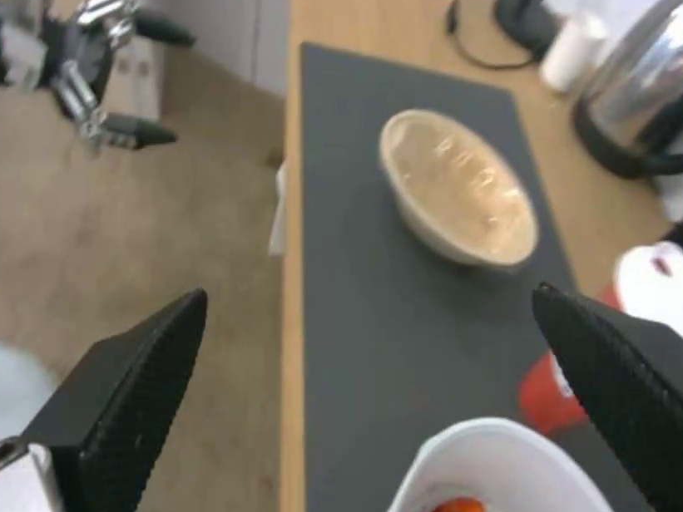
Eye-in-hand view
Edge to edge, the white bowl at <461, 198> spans 0.14 m.
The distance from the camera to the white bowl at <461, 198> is 0.55 m.
